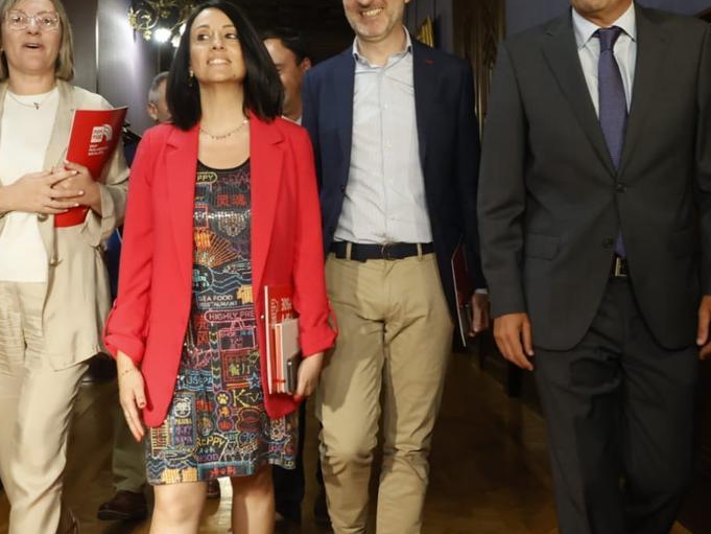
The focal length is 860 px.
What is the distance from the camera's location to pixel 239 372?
1.93 m

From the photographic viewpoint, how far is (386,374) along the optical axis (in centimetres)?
244

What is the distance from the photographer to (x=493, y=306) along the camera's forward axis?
2.01 meters

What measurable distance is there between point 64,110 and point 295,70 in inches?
50.3

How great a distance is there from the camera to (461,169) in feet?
7.78

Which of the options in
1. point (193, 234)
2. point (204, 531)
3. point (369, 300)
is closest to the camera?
point (193, 234)

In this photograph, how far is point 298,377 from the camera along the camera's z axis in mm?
1963

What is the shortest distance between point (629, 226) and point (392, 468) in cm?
95

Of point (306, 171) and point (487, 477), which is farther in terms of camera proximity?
point (487, 477)

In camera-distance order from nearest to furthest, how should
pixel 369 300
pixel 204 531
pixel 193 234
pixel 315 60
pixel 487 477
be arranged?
pixel 193 234, pixel 369 300, pixel 204 531, pixel 487 477, pixel 315 60

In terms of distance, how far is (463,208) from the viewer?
2381 mm

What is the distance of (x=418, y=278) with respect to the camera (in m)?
2.32

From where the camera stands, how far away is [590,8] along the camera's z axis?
1.93 metres

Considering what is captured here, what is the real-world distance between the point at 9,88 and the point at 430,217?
121 centimetres

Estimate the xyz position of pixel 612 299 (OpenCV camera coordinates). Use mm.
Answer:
(569, 70, 1920)

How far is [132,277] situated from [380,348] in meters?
0.78

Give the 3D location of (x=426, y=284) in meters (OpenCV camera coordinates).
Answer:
(0.19, 0.05, 2.33)

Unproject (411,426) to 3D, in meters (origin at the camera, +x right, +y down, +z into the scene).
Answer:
(0.15, 0.43, 2.36)

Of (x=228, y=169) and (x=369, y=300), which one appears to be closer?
(x=228, y=169)

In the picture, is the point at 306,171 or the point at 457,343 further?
the point at 457,343

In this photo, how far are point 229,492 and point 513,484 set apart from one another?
1.15 m

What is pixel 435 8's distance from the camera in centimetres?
802

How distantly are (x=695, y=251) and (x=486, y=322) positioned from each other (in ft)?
2.07
